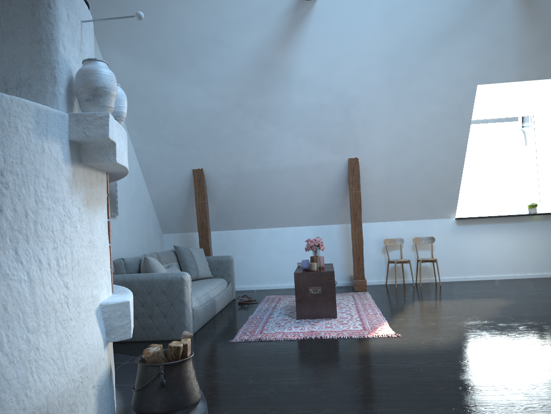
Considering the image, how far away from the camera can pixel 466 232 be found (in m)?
7.21

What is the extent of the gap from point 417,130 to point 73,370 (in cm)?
539

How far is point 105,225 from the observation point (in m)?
2.71

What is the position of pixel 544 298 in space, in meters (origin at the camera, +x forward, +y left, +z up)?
(5.39, -3.04, -1.04)

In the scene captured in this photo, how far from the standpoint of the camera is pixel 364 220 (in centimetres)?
734

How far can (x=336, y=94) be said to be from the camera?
6.05 metres

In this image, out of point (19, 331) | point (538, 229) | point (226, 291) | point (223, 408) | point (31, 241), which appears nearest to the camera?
point (19, 331)

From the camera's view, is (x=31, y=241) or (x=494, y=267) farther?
(x=494, y=267)

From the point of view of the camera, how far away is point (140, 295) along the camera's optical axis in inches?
173

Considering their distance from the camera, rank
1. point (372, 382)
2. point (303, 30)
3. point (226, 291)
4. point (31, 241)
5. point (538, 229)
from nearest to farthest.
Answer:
1. point (31, 241)
2. point (372, 382)
3. point (303, 30)
4. point (226, 291)
5. point (538, 229)

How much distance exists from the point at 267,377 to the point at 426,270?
4.72m

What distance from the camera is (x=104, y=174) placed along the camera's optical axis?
2745 millimetres

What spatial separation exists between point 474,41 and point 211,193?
403cm

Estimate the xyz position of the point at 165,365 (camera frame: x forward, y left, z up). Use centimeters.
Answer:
(256, 59, -85)

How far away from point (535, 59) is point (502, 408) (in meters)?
4.66

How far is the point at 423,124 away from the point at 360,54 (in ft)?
4.30

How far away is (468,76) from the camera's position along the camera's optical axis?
19.1ft

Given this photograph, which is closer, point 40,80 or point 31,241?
point 31,241

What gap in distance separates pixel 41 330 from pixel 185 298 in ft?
8.30

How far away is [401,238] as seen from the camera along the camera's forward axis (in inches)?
285

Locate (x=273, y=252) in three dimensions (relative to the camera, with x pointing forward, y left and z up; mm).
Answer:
(7497, 30, -714)

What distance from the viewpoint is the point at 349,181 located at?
21.9 feet

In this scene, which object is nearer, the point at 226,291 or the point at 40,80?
the point at 40,80
